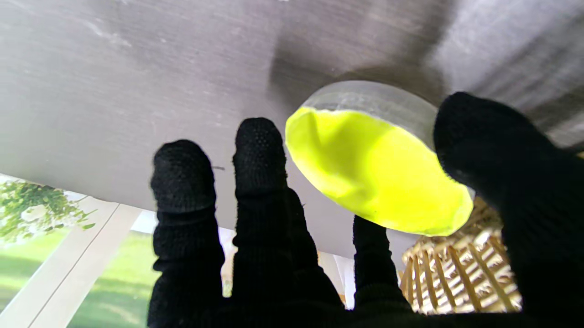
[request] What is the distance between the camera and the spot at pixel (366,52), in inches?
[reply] About 3.8 inches
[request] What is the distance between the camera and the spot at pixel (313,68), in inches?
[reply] About 4.3 inches
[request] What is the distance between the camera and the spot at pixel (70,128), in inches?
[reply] About 8.1 inches
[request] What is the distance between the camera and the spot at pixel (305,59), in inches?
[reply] About 4.1 inches
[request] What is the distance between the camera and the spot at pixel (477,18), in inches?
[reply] About 3.1 inches
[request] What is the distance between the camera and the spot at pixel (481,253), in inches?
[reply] About 5.0 inches
